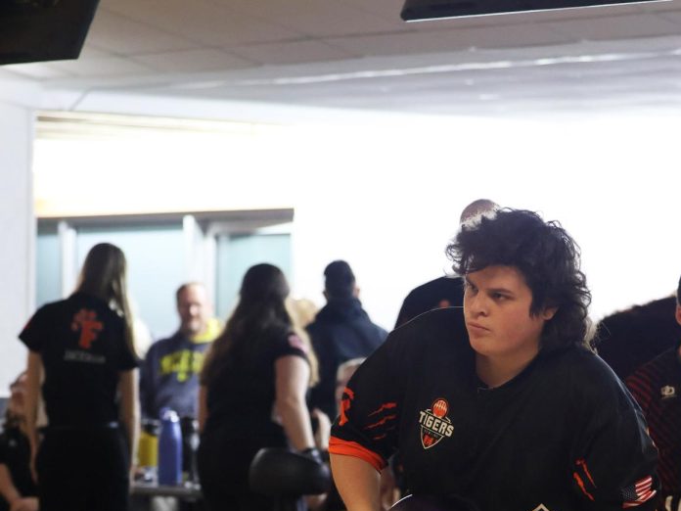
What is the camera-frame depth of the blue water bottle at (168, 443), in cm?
1387.5
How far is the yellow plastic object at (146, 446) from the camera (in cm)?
1517.0
